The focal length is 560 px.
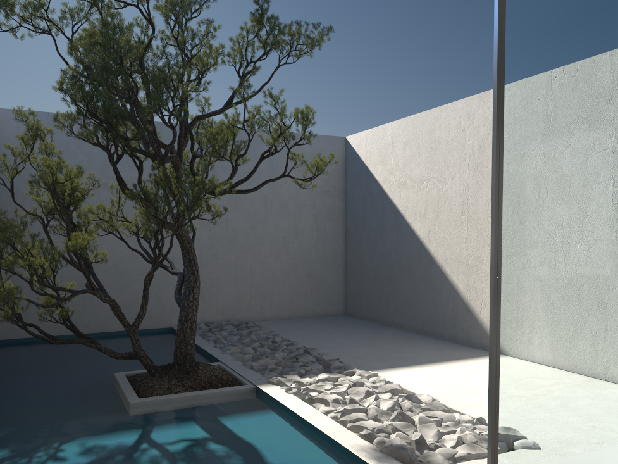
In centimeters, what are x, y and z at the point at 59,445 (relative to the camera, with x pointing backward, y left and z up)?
(-338, 154, -132)

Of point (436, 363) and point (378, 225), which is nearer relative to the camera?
point (436, 363)

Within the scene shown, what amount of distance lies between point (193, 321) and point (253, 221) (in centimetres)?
357

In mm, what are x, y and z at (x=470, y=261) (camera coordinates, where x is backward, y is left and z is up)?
(-6187, -1790, -330)

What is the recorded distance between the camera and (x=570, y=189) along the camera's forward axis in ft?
8.32

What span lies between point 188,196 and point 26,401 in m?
2.13

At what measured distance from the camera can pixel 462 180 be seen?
20.7 feet

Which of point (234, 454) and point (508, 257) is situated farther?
point (234, 454)

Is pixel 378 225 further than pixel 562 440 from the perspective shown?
Yes

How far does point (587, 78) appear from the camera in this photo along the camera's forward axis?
2.58 m

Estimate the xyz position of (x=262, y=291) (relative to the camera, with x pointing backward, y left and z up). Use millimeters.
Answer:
(-8136, 683, -869)

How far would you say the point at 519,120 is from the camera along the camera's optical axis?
2402 mm

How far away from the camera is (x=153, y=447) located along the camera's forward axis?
11.0 feet

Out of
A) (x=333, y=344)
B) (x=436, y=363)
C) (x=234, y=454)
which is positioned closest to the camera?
(x=234, y=454)

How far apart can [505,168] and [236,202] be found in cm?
592

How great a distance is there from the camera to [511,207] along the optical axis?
7.82 feet

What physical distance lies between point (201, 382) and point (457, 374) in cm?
224

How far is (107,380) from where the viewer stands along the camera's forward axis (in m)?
4.94

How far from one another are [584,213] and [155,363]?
439 centimetres

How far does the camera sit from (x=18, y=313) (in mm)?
4190

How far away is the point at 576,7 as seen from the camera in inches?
100

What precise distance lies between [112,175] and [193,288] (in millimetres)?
3229

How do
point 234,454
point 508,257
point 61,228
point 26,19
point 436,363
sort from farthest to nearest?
1. point 436,363
2. point 61,228
3. point 26,19
4. point 234,454
5. point 508,257
